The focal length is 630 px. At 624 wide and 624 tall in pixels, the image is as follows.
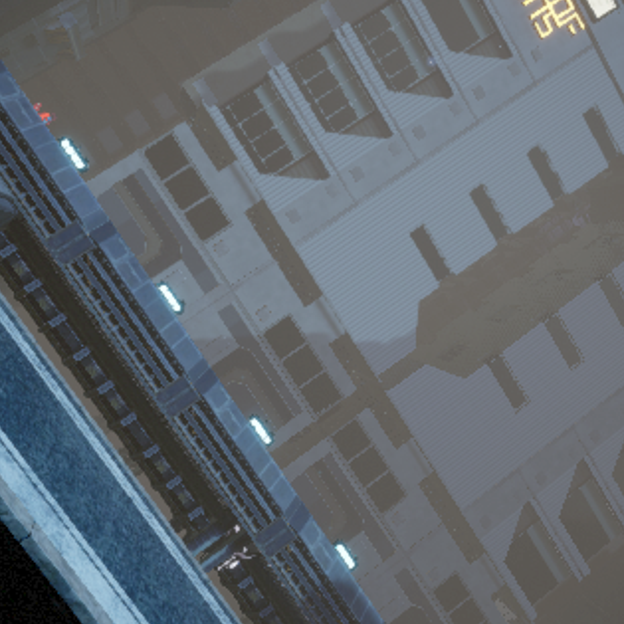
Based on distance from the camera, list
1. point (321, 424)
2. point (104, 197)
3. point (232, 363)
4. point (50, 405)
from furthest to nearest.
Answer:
point (321, 424) → point (232, 363) → point (104, 197) → point (50, 405)

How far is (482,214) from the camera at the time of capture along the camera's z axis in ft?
170

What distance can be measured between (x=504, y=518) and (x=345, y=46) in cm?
3994

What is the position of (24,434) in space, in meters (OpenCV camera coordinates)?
(-3.20, 1.36, 6.87)

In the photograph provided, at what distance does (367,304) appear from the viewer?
1954 inches

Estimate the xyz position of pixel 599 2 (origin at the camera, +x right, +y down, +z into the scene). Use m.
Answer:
(23.05, -25.08, 52.20)

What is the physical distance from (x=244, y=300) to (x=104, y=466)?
38.0 m

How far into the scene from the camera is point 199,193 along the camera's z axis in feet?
149

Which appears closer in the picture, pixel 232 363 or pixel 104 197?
pixel 104 197

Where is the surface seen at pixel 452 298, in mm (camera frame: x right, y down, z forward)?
(16343, -1762, 76192)

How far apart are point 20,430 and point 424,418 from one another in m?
47.0

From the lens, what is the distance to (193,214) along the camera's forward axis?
45591 mm

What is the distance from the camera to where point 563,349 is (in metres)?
54.8

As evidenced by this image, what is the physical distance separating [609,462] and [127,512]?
56.1 metres

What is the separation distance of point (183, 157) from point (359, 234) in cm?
1450

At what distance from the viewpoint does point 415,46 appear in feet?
162

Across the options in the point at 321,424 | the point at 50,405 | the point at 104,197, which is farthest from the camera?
the point at 321,424

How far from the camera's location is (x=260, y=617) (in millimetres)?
22630

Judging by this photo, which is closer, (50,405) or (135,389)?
(50,405)

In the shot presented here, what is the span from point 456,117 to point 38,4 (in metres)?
31.1

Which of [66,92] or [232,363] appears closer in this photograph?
[232,363]

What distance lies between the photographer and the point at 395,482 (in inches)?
2040

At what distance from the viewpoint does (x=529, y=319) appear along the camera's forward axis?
55.3m
